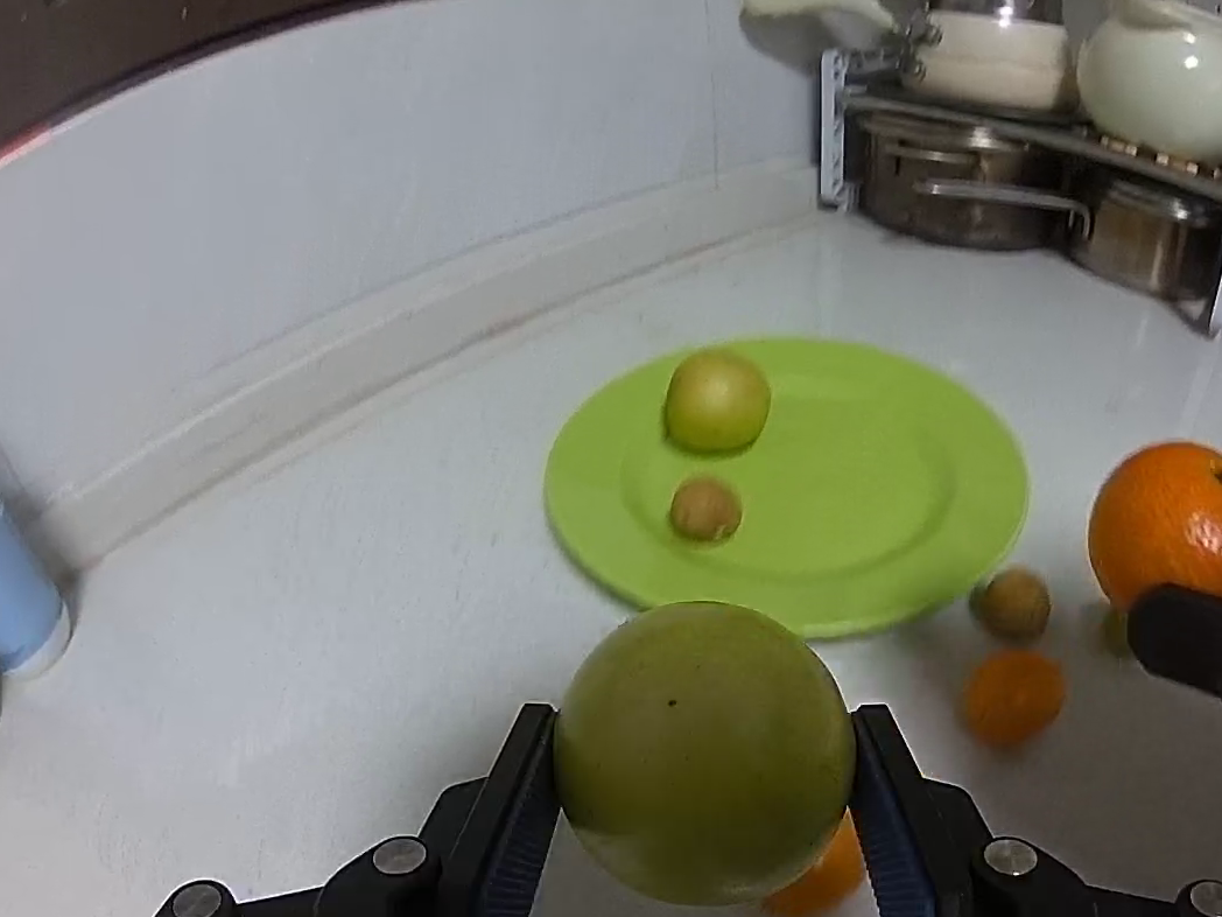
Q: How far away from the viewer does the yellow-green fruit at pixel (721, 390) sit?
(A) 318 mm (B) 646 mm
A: A
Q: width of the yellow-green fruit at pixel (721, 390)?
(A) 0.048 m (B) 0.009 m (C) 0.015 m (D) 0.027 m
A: A
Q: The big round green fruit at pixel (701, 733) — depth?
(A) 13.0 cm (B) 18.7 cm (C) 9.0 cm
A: C
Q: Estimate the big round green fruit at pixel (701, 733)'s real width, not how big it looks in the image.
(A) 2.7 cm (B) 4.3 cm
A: B
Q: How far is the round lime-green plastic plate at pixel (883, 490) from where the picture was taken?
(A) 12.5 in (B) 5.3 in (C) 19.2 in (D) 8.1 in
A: A
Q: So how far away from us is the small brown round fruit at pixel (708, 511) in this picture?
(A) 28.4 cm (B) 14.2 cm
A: A
